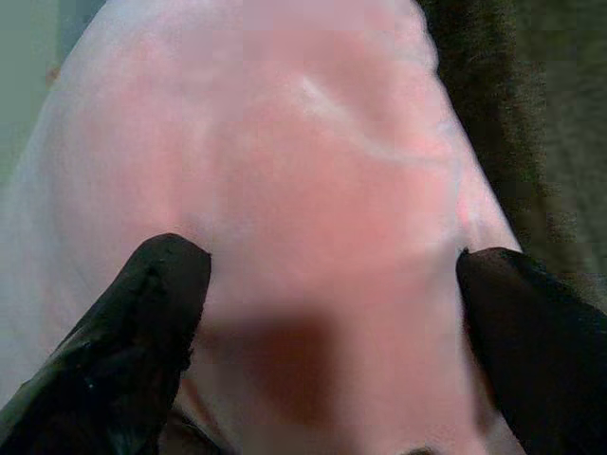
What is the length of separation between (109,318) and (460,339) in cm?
7.3

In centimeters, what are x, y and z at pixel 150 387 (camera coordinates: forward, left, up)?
(6.6, 2.7, -2.8)

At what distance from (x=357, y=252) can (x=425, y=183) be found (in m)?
0.02

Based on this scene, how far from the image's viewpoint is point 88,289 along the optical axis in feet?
0.39

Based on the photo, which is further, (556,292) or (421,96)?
(421,96)

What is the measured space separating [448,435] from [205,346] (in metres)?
0.06

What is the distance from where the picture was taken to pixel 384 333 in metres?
0.09

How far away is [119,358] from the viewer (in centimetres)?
6.1

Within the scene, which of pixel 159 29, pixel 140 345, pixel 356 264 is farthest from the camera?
pixel 159 29

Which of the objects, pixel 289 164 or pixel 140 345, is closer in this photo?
pixel 140 345

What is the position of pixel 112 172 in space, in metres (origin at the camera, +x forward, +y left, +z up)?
(0.110, 0.055, 0.015)

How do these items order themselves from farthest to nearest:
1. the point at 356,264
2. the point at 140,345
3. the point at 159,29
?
1. the point at 159,29
2. the point at 356,264
3. the point at 140,345

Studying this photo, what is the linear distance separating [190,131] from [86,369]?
6.4cm

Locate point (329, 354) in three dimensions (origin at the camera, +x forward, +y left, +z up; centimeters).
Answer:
(8.5, -0.5, -2.8)

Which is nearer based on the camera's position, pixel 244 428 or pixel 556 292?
pixel 556 292

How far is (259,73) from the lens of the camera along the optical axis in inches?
3.93

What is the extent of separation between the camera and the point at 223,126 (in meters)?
0.10

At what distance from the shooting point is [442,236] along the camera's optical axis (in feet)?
0.30

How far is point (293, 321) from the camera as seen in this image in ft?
0.29

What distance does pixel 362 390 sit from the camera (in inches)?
3.29

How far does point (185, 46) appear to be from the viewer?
0.363 feet

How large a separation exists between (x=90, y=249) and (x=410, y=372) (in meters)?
0.10

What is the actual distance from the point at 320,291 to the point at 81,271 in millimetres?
83
